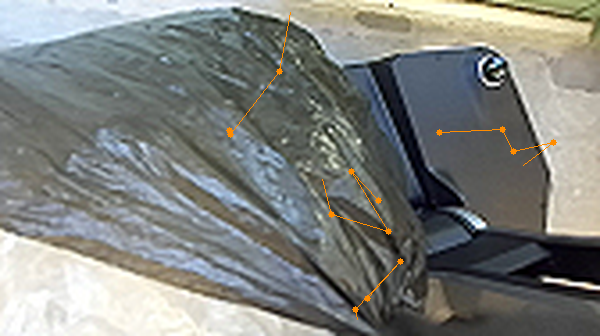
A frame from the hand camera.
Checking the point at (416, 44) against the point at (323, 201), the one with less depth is the point at (323, 201).
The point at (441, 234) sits 37.9cm from the camera.
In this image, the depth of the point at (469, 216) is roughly 39.8cm.
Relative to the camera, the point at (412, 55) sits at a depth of 52.0cm.
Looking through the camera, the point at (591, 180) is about 108.9cm away.
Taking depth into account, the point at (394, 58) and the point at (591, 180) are 103.4cm apart.
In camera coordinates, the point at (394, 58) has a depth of 51.4cm.
